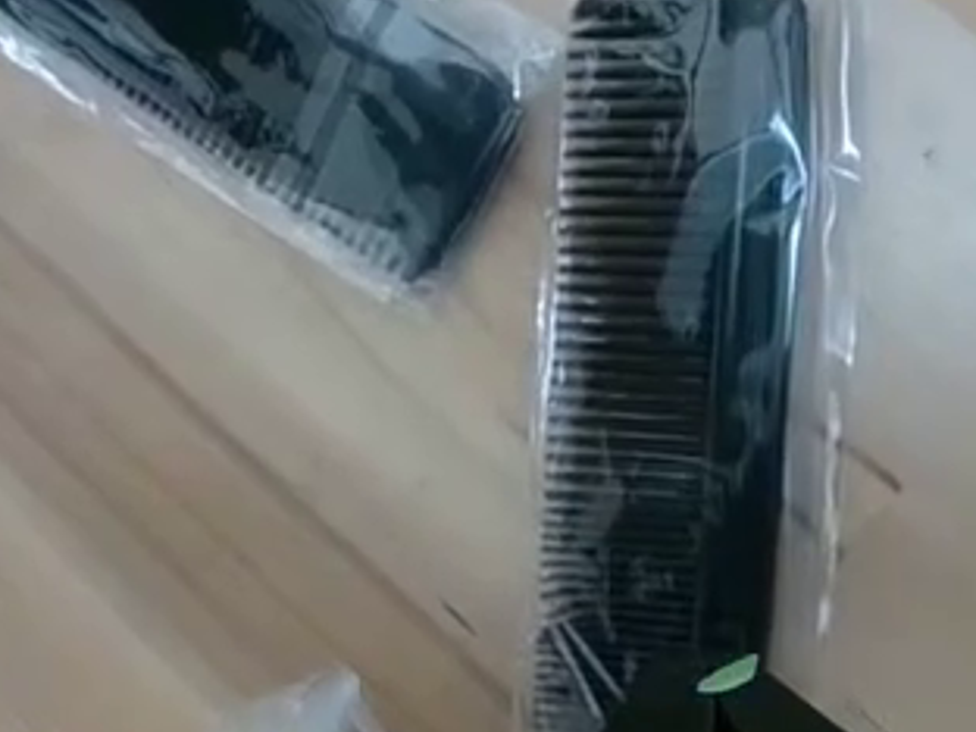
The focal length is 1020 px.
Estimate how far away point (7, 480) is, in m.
0.154
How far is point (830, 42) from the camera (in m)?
0.117
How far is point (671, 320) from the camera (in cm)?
12.3
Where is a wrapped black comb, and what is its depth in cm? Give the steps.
Position in the image: (674, 361)
Edge pixels: (542, 373), (785, 392)
Size in pixels = sqrt((785 - 542)**2 + (392 - 373)**2) = 244 px
True size ~ 3.1 cm
Depth = focal length * true size / size in pixels = 1020 * 3.1 / 244 = 13.0 cm
